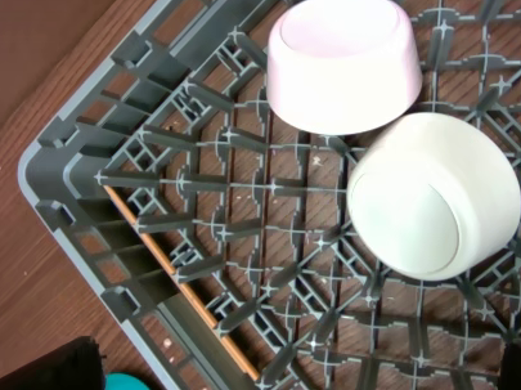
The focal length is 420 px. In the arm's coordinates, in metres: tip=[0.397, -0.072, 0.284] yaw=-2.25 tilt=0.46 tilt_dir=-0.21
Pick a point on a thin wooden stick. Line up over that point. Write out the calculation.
Thin wooden stick: pixel (233, 350)
Going straight down, the gripper lands at: (365, 249)
Offset right in the picture ≈ -0.123 m
Offset up in the picture ≈ -0.104 m
Picture right, in the arm's axes = (cos(yaw), sin(yaw)) = (cos(-2.25), sin(-2.25)) = (-0.628, -0.778)
Picture up, in the arm's axes = (-sin(yaw), cos(yaw)) = (0.778, -0.628)
Move = offset right × picture right + offset up × picture up = -0.123 × (-0.628, -0.778) + (-0.104) × (0.778, -0.628) = (-0.004, 0.161) m
Target = tip + move = (0.397, -0.072) + (-0.004, 0.161) = (0.393, 0.089) m
Length of the move = √((-0.004)² + 0.161²) = 0.161 m
Lined up before the move (within 0.02 m)? 0.161 ≥ 0.02, so no
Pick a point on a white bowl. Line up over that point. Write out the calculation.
White bowl: pixel (434, 189)
Going straight down, the gripper lands at: (365, 249)
Offset right in the picture ≈ 0.043 m
Offset up in the picture ≈ 0.042 m
Picture right, in the arm's axes = (cos(yaw), sin(yaw)) = (cos(-2.25), sin(-2.25)) = (-0.628, -0.778)
Picture up, in the arm's axes = (-sin(yaw), cos(yaw)) = (0.778, -0.628)
Move = offset right × picture right + offset up × picture up = 0.043 × (-0.628, -0.778) + 0.042 × (0.778, -0.628) = (0.006, -0.060) m
Target = tip + move = (0.397, -0.072) + (0.006, -0.060) = (0.403, -0.132) m
Length of the move = √(0.006² + (-0.060)²) = 0.060 m
Lined up before the move (within 0.02 m)? 0.060 ≥ 0.02, so no
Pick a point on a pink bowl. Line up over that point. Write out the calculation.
Pink bowl: pixel (345, 68)
Going straight down, the gripper lands at: (365, 249)
Offset right in the picture ≈ -0.011 m
Offset up in the picture ≈ 0.118 m
Picture right, in the arm's axes = (cos(yaw), sin(yaw)) = (cos(-2.25), sin(-2.25)) = (-0.628, -0.778)
Picture up, in the arm's axes = (-sin(yaw), cos(yaw)) = (0.778, -0.628)
Move = offset right × picture right + offset up × picture up = -0.011 × (-0.628, -0.778) + 0.118 × (0.778, -0.628) = (0.099, -0.066) m
Target = tip + move = (0.397, -0.072) + (0.099, -0.066) = (0.496, -0.138) m
Length of the move = √(0.099² + (-0.066)²) = 0.119 m
Lined up before the move (within 0.02 m)? 0.119 ≥ 0.02, so no
